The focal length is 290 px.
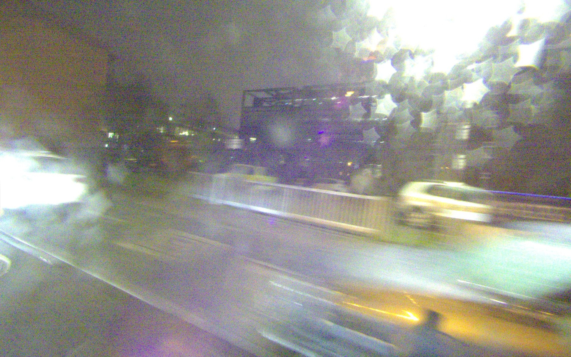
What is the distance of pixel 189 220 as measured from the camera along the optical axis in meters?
7.94

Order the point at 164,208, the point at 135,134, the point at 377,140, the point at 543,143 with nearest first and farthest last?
the point at 164,208
the point at 135,134
the point at 543,143
the point at 377,140

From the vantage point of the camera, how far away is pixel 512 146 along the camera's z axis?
35.5 metres

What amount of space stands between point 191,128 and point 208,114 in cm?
620

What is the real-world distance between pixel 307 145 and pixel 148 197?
40.5 meters

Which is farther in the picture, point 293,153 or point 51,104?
point 293,153

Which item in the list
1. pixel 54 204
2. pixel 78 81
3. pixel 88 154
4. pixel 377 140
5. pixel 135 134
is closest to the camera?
pixel 54 204

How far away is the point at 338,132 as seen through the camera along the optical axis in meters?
47.7

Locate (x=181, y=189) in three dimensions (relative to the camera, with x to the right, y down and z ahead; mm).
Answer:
(-4885, 137, 13605)

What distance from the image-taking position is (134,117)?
14487 mm

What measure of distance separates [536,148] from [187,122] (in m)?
53.7

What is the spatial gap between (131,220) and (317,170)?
143 ft

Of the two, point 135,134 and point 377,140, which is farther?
point 377,140

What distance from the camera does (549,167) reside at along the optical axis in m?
27.7

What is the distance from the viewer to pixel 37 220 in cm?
641

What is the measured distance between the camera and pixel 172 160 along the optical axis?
16.8 m

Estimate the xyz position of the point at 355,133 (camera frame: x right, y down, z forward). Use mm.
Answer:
(10765, -8045, 46097)

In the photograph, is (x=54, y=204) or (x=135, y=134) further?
(x=135, y=134)

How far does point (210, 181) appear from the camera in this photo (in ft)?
35.3

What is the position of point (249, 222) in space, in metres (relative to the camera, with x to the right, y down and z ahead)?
(-1.10, 1.01, 8.56)

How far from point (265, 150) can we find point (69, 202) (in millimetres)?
49066

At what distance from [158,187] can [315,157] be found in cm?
3742

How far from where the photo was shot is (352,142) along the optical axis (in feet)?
151
